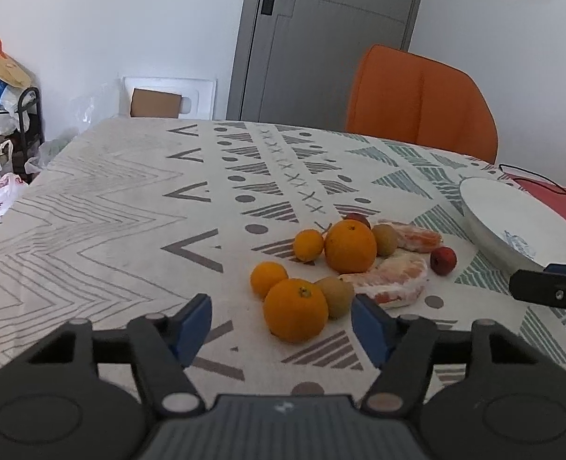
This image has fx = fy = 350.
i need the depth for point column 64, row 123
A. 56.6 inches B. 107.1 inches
A.
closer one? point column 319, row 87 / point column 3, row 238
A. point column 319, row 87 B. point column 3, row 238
B.
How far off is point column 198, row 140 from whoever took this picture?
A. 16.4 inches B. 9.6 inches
A.
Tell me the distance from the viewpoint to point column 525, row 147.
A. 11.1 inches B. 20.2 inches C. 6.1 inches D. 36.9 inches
D.
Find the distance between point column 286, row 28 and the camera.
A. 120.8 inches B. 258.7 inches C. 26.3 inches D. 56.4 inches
D.
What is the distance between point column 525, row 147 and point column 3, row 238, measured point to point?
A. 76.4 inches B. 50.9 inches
B.
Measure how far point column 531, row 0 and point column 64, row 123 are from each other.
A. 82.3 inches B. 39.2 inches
A.
